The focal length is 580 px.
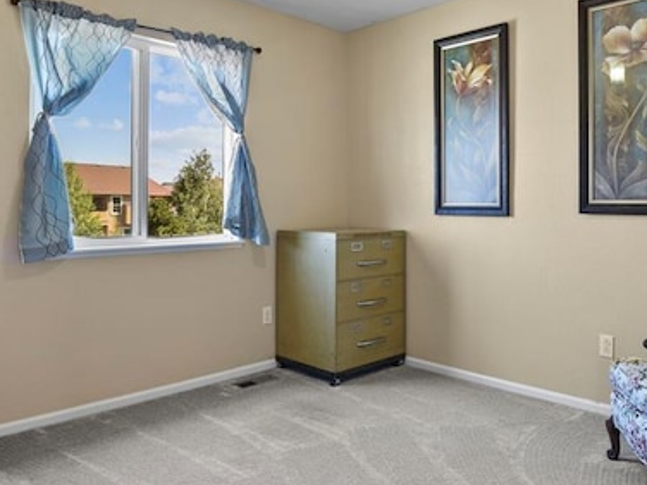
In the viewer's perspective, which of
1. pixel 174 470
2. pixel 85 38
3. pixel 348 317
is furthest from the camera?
pixel 348 317

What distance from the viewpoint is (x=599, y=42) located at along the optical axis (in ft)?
9.72

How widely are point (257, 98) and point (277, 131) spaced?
0.27 metres

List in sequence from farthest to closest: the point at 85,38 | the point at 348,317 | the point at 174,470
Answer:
the point at 348,317 > the point at 85,38 > the point at 174,470

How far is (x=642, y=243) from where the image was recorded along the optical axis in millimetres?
2865

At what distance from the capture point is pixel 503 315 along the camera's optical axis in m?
3.52

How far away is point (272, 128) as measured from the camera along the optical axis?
13.2 ft

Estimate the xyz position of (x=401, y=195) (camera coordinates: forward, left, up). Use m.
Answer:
(4.12, -0.57, 0.34)

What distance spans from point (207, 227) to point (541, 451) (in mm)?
2391

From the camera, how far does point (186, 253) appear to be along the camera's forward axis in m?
3.64

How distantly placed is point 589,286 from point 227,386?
2.26 m

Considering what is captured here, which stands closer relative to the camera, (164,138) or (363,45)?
(164,138)

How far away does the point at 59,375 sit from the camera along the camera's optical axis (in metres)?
3.16

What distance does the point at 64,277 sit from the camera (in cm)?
316

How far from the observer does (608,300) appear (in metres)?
3.02

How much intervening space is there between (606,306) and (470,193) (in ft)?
3.57

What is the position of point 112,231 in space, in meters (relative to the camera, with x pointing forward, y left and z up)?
(3.43, 1.20, 0.07)

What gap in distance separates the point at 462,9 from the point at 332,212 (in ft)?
5.69

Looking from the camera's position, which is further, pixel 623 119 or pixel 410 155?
pixel 410 155

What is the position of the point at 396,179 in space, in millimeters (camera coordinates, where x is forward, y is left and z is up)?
(4149, -540, 460)

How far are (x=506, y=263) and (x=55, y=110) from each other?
2655mm

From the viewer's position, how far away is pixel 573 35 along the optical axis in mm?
3084
